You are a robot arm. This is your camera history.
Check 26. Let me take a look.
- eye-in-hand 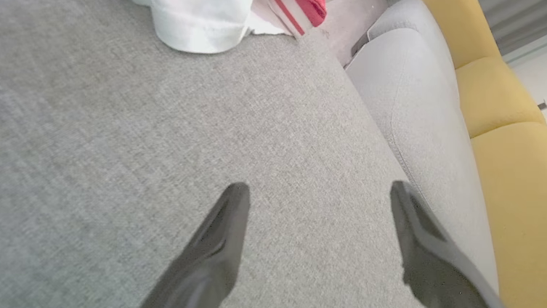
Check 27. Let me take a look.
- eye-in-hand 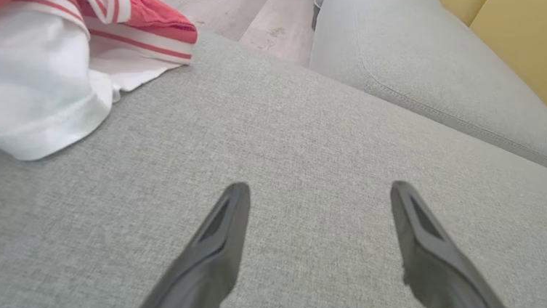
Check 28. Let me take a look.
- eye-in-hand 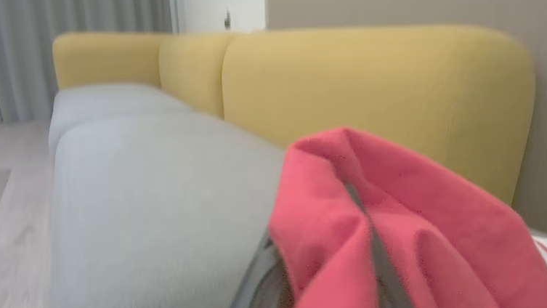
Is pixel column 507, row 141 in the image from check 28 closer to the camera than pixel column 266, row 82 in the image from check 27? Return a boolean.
false
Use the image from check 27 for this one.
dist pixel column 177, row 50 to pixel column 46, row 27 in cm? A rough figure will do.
about 10 cm
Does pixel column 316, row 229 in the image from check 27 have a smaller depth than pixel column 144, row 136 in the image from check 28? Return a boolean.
true
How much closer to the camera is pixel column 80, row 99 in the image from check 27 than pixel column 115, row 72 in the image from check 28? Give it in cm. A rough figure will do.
232 cm
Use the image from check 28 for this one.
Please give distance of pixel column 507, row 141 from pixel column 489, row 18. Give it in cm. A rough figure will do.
about 31 cm
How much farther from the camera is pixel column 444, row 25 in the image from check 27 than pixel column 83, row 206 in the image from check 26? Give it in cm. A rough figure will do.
85 cm
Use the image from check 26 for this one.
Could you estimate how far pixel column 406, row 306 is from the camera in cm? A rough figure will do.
about 25 cm
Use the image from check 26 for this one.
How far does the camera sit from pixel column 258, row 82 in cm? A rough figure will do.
about 22 cm
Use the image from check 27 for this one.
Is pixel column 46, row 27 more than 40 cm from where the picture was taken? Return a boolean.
false
